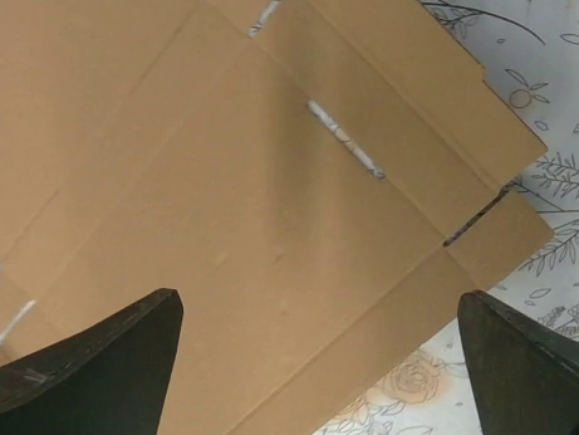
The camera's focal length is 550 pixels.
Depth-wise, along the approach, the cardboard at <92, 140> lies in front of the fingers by 13.9 cm.
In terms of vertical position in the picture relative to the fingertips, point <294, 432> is further down.
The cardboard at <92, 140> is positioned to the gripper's left.
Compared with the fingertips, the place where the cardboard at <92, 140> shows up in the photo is higher.
